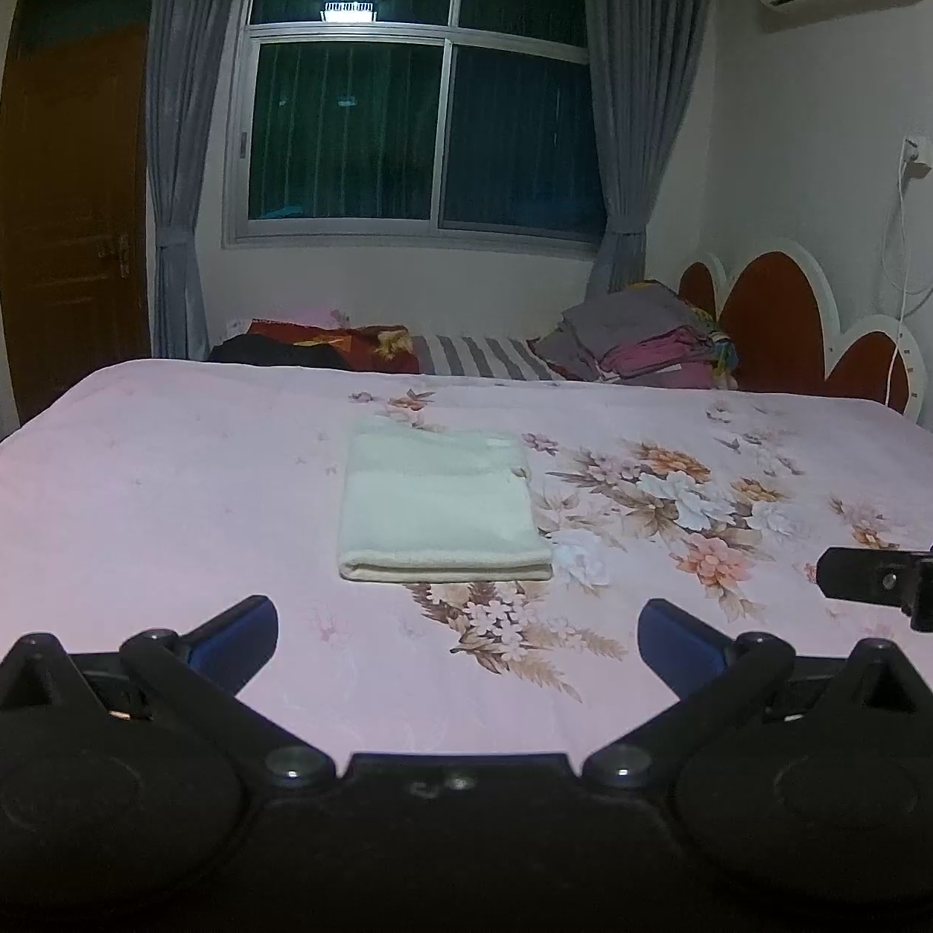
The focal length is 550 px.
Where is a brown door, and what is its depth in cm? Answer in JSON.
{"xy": [76, 211], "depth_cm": 178.5}
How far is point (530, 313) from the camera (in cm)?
237.8
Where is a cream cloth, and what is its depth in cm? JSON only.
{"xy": [442, 509], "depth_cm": 51.7}
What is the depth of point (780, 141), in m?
1.59
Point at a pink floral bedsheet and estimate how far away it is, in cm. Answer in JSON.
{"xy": [176, 487], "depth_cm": 54.0}
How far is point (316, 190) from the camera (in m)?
2.07
